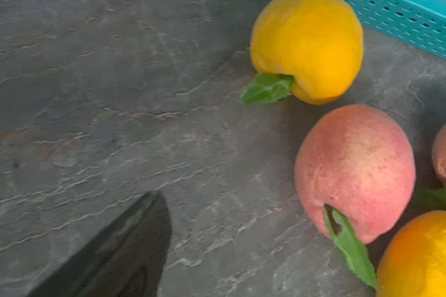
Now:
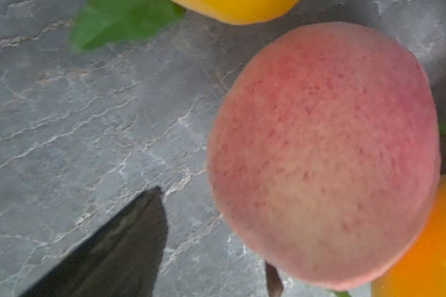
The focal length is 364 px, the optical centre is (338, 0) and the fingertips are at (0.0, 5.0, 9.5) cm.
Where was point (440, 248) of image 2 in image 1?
[419, 227]
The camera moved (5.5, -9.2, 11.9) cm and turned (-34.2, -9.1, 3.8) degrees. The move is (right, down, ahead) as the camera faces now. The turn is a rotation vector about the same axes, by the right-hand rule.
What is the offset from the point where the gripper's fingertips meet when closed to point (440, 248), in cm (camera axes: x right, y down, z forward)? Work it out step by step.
In image 1: (419, 227)
Lens distortion: small
With the camera's turn undone = (419, 227) rotated by (34.2, 9.1, -3.8) degrees = (473, -17)
Parallax in y = -17 - 248 = -265 px
Pixels from centre = -17 - 0 = -17 px
Depth = (focal length * move down - pixels from centre * move ahead) / parallax = (364 * (-9.2) - (-17) * 11.9) / (-265) = (-3348.8 - (-202.3)) / (-265) = -3146.5 / (-265) = 11.9 cm
Right of the camera ≈ 3.3 cm
Down from the camera ≈ 7.6 cm
Offset = (right, down, depth) - fingertips = (3.3, 7.6, 11.9) - (0.0, 5.0, 9.5) = (3.3, 2.6, 2.4) cm
Would closing now pinch that exact spot? no
